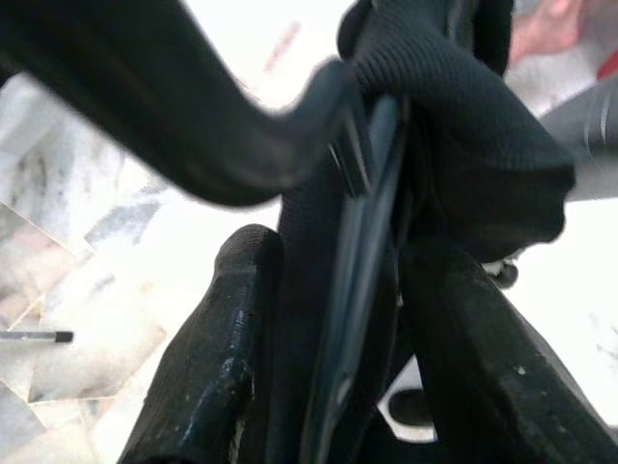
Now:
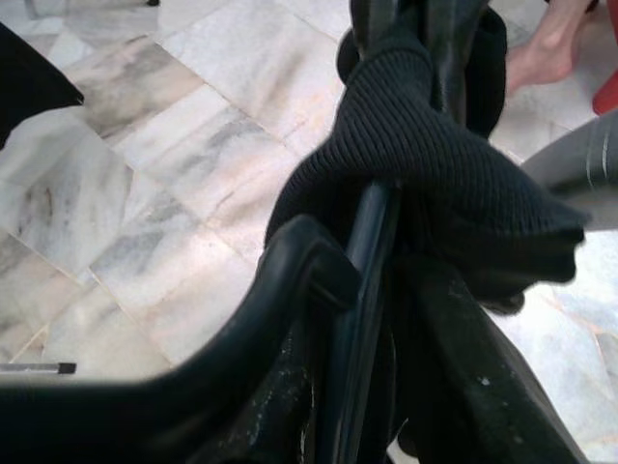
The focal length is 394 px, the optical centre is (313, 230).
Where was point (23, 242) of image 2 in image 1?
[17, 212]
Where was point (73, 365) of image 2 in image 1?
[71, 334]
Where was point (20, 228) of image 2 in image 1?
[14, 198]
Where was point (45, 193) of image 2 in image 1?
[39, 163]
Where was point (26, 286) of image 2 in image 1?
[21, 256]
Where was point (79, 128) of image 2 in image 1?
hidden
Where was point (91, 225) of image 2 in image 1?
[85, 196]
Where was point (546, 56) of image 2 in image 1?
[551, 25]
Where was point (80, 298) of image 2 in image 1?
[76, 268]
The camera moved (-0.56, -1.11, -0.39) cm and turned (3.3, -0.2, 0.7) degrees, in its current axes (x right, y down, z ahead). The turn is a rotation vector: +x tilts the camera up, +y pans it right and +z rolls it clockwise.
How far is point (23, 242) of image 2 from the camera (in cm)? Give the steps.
Match in image 1: (17, 212)
Lens distortion: small
Corrected for the turn = (17, 212) rotated by (-3.3, 0.2, -0.7) degrees = (19, 238)
Shift in x = 19 - 23 = -4 px, too small to triangulate
Depth by eye ≈ 101.9 cm
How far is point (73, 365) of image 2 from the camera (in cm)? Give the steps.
Match in image 1: (71, 334)
Lens distortion: small
Corrected for the turn = (71, 334) rotated by (-3.3, 0.2, -0.7) degrees = (70, 361)
Shift in y = 361 - 365 = -4 px, too small to triangulate
Depth by eye ≈ 88.9 cm
